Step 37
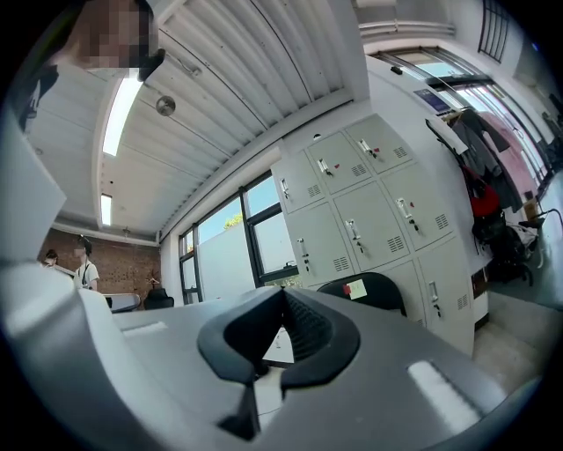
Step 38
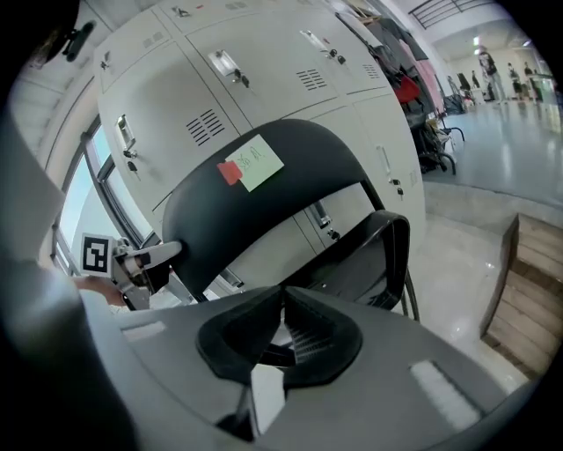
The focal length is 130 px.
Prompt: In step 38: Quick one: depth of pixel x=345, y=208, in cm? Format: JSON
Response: {"answer_cm": 34}

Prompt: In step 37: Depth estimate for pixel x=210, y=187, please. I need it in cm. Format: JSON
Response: {"answer_cm": 209}

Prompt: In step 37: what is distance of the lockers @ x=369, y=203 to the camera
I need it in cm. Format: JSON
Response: {"answer_cm": 61}

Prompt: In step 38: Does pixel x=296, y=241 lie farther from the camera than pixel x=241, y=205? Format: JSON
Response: {"answer": true}

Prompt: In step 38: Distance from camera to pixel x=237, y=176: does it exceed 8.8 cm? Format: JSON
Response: {"answer": true}

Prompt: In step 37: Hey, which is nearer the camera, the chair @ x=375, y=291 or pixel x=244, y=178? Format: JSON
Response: {"answer": "chair @ x=375, y=291"}

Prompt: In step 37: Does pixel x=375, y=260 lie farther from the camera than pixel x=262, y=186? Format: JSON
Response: {"answer": false}

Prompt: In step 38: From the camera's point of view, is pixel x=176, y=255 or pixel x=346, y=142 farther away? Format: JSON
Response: {"answer": "pixel x=346, y=142"}

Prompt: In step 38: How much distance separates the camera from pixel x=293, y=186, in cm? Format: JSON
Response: {"answer_cm": 23}

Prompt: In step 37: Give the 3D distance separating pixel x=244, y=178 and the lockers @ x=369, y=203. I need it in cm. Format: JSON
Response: {"answer_cm": 186}

